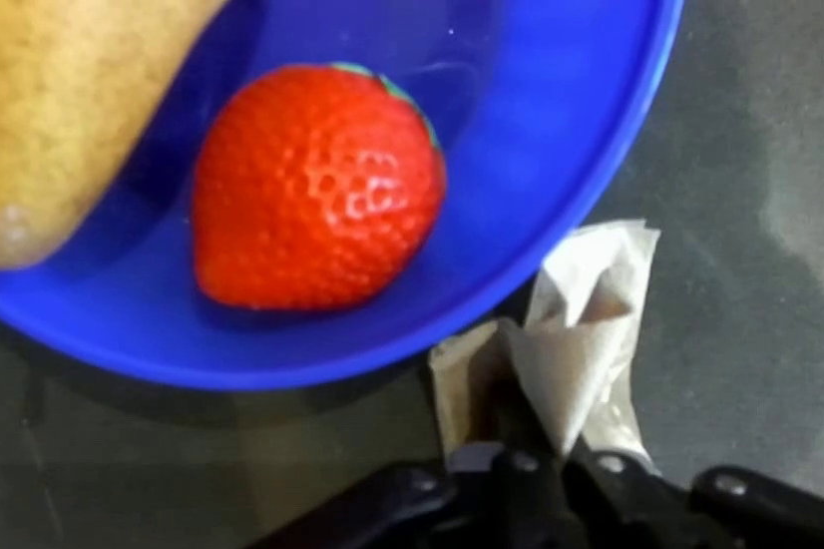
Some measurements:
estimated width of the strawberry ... 4 cm
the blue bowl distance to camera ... 13 cm
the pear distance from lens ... 10 cm
